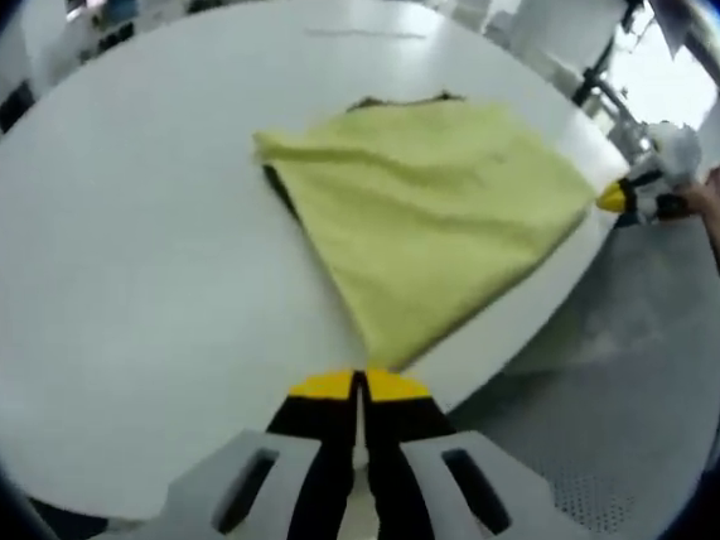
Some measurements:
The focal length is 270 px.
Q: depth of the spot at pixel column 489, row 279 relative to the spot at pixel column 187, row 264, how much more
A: Approximately 2.8 cm.
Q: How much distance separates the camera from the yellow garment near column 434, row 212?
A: Approximately 19.5 cm.
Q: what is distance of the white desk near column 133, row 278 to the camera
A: Approximately 14.2 cm.
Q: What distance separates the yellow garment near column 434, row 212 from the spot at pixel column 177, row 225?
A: Approximately 19.5 cm.
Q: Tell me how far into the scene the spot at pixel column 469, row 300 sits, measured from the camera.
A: Approximately 17.6 cm.
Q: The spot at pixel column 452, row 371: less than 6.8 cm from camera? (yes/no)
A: No.
